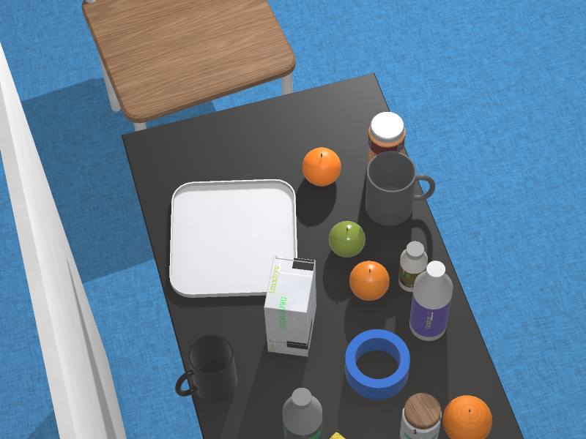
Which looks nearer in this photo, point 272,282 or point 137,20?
point 272,282

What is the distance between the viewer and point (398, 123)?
2296mm

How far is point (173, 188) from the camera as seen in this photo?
239.3 centimetres

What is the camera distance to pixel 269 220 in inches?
92.45

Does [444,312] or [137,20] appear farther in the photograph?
[137,20]

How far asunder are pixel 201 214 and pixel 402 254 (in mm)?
391

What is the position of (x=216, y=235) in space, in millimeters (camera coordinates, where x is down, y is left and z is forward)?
(30, 138, 2334)

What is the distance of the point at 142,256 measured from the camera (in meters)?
3.385

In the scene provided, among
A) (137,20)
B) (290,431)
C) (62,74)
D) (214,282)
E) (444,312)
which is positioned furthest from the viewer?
(62,74)

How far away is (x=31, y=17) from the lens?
12.539ft

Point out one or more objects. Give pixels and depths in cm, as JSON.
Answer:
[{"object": "box", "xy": [291, 305], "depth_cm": 207.4}]

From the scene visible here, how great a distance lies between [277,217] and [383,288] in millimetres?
255

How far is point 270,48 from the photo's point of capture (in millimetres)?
3152

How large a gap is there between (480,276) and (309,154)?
1109 mm

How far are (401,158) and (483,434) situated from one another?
1.703 ft

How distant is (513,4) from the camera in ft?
12.482

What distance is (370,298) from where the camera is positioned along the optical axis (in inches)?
87.74

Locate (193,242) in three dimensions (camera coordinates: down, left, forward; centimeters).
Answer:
(4.2, 17.9, 232.8)
